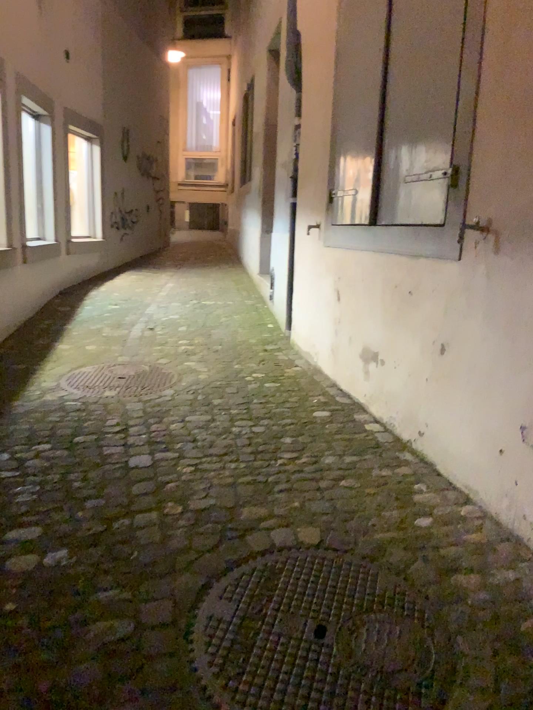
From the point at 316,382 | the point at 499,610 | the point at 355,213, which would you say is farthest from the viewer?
the point at 316,382

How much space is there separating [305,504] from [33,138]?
12.7ft

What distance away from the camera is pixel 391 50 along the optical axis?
278cm

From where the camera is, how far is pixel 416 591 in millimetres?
1806

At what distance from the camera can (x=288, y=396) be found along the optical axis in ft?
11.0

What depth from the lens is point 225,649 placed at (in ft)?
5.21

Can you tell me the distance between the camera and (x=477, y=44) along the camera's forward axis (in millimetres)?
2168

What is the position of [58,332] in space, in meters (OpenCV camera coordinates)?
(-1.58, -0.11, 4.48)

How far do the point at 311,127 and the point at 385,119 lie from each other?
1.15 m

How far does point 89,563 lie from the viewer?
189 cm

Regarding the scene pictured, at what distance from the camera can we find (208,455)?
103 inches

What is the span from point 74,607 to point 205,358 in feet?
7.99

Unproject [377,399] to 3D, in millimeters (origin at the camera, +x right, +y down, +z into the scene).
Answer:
(587, 274, 3082)

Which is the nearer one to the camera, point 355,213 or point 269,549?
point 269,549

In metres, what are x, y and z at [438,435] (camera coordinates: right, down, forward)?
(0.75, 0.38, 2.54)

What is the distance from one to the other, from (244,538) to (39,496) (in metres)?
0.84

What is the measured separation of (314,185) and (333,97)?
1.97 feet

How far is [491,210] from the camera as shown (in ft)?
7.00

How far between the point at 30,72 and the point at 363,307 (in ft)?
11.1

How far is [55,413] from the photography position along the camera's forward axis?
9.94 feet

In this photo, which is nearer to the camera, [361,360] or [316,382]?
[361,360]

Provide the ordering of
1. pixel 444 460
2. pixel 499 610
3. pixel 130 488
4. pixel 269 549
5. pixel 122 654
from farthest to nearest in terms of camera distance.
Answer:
pixel 444 460
pixel 130 488
pixel 269 549
pixel 499 610
pixel 122 654

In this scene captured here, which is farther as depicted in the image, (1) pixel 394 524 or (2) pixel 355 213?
(2) pixel 355 213
